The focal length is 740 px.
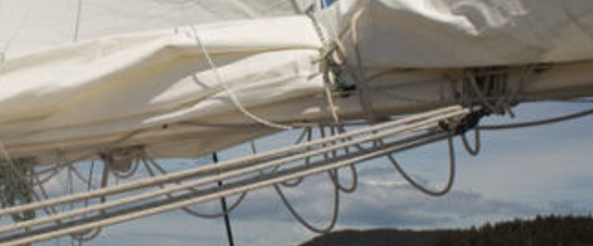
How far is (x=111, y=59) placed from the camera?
123 inches

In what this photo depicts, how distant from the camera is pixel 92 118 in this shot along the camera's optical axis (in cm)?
327

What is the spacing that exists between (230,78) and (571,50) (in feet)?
4.22

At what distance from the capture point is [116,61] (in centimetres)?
309

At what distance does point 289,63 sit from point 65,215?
1.14m

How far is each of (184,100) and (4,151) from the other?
40.3 inches

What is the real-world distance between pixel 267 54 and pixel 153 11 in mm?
975

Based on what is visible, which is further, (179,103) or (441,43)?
(179,103)

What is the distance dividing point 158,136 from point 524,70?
1550 millimetres

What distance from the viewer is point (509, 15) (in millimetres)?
2439

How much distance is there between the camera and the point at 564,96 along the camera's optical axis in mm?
2734

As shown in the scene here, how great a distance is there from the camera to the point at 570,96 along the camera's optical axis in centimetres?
274

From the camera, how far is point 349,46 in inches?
116

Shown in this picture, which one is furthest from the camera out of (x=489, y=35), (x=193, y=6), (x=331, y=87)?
(x=193, y=6)

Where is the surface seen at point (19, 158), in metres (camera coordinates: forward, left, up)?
(3.72, 1.44, -0.19)

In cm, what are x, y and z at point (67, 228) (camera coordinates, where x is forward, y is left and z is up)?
(259, 82, -38)

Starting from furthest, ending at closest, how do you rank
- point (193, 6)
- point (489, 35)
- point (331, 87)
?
point (193, 6)
point (331, 87)
point (489, 35)

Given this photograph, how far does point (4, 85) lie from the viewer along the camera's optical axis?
3227mm

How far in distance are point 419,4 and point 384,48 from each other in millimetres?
264

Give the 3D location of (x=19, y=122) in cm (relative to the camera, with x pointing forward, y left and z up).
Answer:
(334, 129, 0)

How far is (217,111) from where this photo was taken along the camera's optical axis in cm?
311

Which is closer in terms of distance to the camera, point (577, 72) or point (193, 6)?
point (577, 72)

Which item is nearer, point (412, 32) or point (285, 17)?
point (412, 32)
